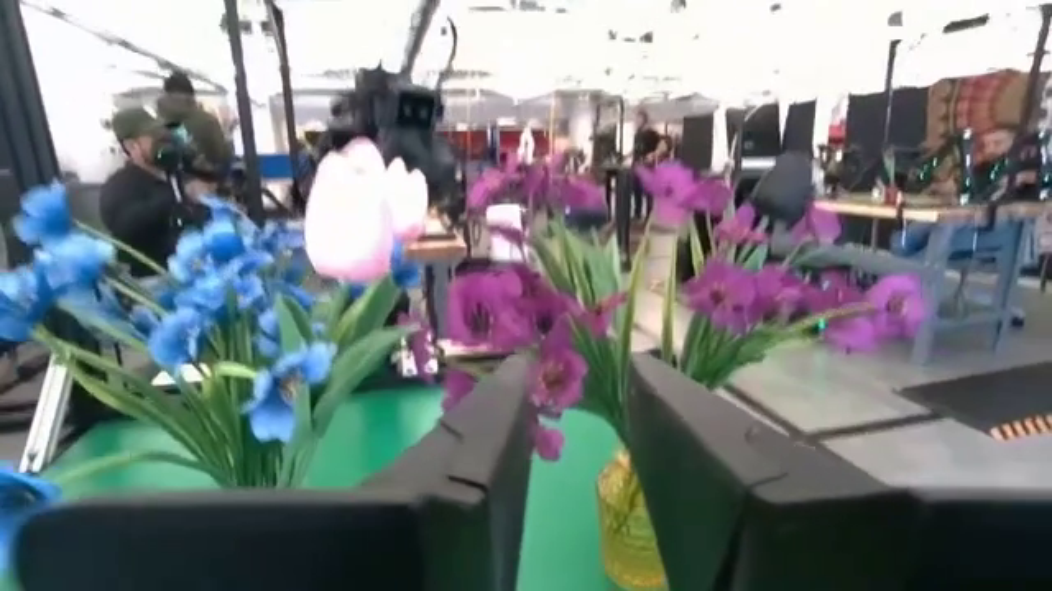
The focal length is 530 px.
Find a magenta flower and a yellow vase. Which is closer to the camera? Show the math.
Magenta flower: pixel (896, 296), depth: about 24.3 cm
Yellow vase: pixel (633, 567), depth: about 39.1 cm
Comparison: 24.3 < 39.1
Answer: magenta flower
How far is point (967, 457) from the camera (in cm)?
204.1
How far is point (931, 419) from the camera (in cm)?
232.1
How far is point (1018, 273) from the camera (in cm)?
307.3
